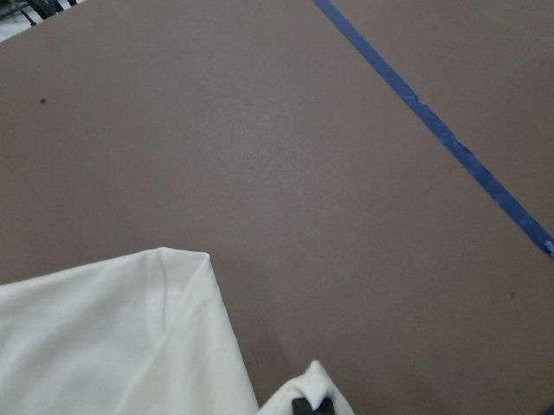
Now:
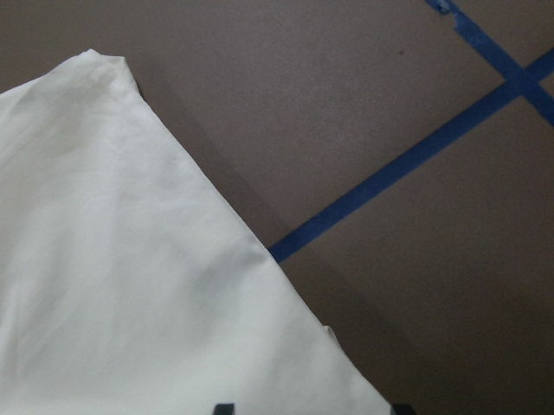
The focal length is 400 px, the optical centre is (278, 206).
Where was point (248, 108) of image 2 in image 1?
[351, 338]
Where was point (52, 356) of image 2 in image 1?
out of view
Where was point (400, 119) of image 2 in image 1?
[527, 380]
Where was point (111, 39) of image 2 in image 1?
[185, 223]
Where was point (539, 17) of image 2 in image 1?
out of view
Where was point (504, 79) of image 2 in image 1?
out of view
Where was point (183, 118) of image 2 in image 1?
[272, 337]
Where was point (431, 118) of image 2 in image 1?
out of view
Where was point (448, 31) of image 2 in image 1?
out of view
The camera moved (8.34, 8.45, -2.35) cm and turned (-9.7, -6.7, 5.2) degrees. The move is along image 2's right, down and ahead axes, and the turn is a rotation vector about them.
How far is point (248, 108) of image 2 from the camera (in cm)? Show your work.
Match in image 1: (351, 338)
Lens distortion: small
With the camera's turn undone = (351, 338) rotated by (9.7, 6.7, -5.2) degrees = (405, 260)
Disparity in x = 405 - 248 = 157 px
Pixels from centre = 405 - 278 = 127 px
Depth = (focal length × move right - pixels from centre × move ahead) / disparity = (400 × 8.34 - 127 × (-2.35)) / 157 = (3336 - (-298.45)) / 157 = 3634.45 / 157 = 23.1 cm
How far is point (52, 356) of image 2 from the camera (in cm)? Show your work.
Match in image 1: out of view, so can't triangulate
Depth by eye ≈ 21.2 cm
